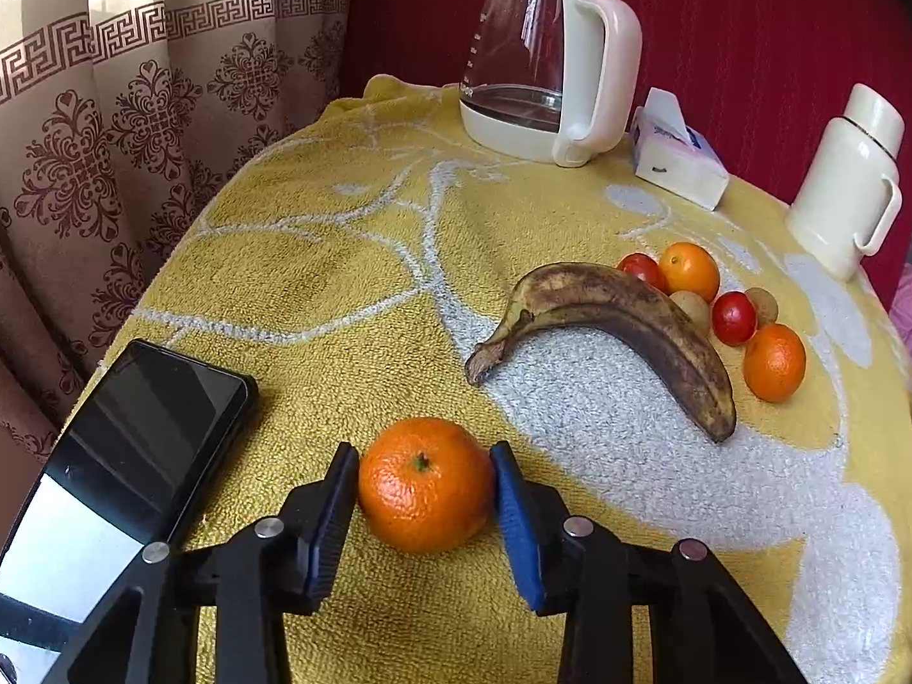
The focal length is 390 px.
Q1. Which is nearer the left edge of the frame, the phone or the orange at <425, 473>? Answer in JSON.
A1. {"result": "the phone"}

Q2. If a divider were set up midway between the orange at <425, 473> and the banana, which compartment would the orange at <425, 473> end up in, from the camera's view: left or right? Answer in JSON.
A2. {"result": "left"}

Q3. A point further along the ray from the banana past the phone lies on which side of the phone, right or left? Answer in JSON.
A3. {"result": "left"}

Q4. If a torch held at the camera lights two identical objects, which ends up lit more weakly, the phone or the banana? Answer in JSON.
A4. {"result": "the banana"}

